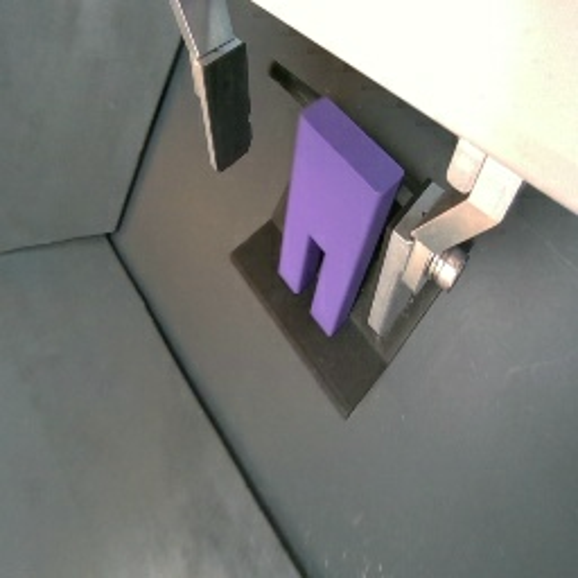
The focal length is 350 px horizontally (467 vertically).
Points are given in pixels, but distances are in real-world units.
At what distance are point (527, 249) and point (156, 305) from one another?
31.9cm

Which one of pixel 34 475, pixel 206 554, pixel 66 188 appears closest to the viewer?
pixel 206 554

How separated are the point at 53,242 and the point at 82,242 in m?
0.03

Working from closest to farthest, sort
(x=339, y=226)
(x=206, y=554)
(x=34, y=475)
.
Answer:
(x=339, y=226) < (x=206, y=554) < (x=34, y=475)

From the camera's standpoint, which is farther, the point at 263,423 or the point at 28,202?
the point at 28,202

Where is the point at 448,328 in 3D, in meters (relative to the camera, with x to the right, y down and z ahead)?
(0.104, 0.019, 0.219)

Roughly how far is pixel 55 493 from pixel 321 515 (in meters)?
0.23

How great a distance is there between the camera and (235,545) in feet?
0.94

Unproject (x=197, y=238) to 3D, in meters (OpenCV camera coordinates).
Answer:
(-0.079, -0.035, 0.328)

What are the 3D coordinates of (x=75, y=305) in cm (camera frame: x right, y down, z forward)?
(-21.6, 1.3, 36.5)

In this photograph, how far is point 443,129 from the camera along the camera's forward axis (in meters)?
0.21

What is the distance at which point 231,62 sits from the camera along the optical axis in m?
0.14

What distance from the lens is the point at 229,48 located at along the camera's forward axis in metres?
0.14

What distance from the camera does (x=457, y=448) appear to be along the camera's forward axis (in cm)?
22.1

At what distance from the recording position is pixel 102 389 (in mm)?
333

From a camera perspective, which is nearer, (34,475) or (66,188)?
(34,475)

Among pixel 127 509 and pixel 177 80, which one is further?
pixel 177 80

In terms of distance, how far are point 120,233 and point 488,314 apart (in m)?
0.36

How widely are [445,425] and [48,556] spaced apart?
1.035 ft

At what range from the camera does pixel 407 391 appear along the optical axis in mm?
235

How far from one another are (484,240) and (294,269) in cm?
11.5

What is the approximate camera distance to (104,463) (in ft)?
1.01

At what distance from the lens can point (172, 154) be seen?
0.34 meters
